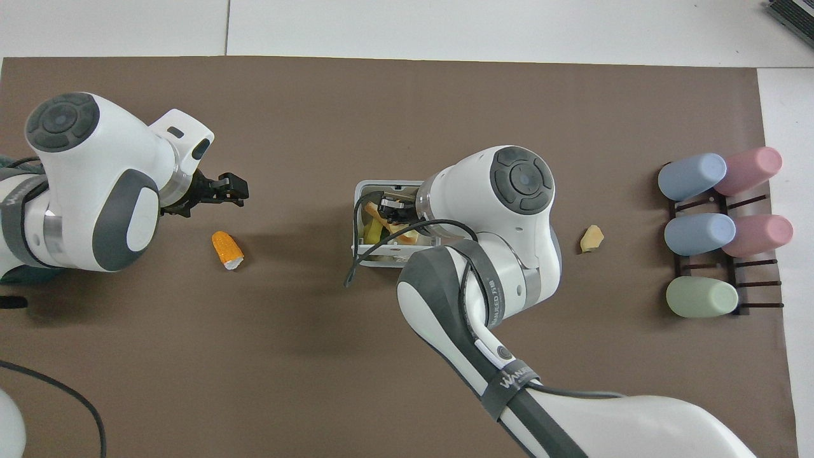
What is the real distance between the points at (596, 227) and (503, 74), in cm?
37.5
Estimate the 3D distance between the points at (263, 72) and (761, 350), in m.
1.153
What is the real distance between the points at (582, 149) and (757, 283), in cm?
42.2
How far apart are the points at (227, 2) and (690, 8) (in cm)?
101.7
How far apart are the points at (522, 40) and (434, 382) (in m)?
0.741
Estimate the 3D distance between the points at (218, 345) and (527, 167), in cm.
69.6
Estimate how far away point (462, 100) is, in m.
0.925
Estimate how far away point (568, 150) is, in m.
0.903
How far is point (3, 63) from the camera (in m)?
0.931
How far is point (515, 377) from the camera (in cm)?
36.9
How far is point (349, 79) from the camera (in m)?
0.927
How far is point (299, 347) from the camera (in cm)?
84.8
